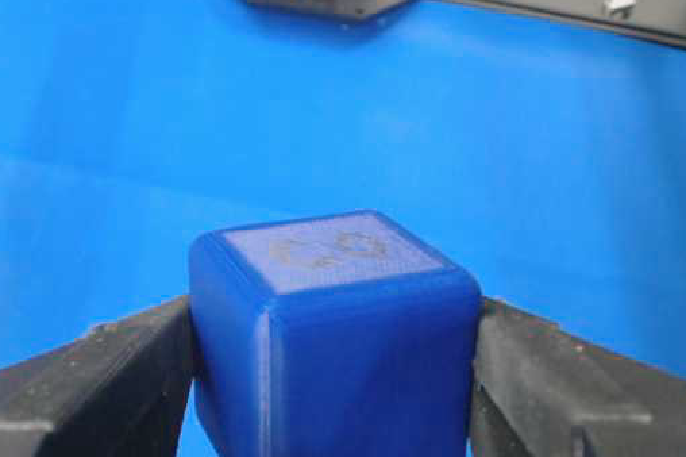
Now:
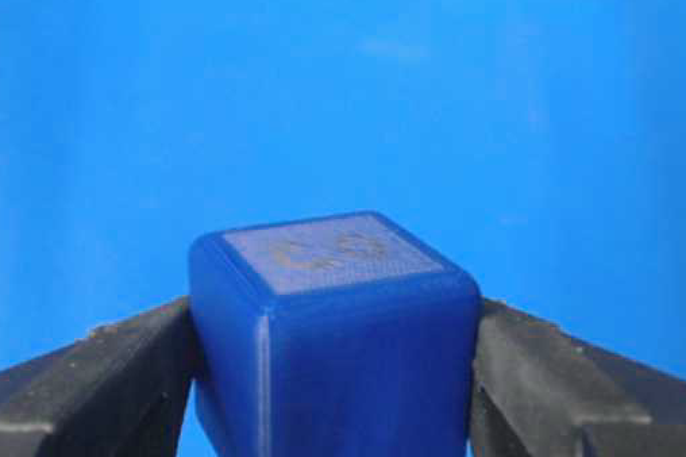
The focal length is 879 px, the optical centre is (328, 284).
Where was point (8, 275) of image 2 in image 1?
out of view
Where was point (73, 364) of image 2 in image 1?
on the gripper
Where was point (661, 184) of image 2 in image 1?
hidden
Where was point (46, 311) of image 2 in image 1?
out of view
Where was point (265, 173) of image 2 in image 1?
hidden
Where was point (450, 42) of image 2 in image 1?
hidden
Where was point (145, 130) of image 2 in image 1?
hidden
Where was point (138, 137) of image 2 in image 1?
hidden
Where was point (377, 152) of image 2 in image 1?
hidden
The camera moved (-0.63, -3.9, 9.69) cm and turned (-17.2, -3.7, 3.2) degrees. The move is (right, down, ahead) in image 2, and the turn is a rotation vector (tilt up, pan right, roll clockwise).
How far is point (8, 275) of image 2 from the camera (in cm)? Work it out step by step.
Same point in image 1: out of view, so can't triangulate
Depth by eye ≈ 34.6 cm
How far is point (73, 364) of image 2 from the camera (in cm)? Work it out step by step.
Same point in image 1: it moves with the camera, so can't triangulate
Depth by eye ≈ 11.4 cm
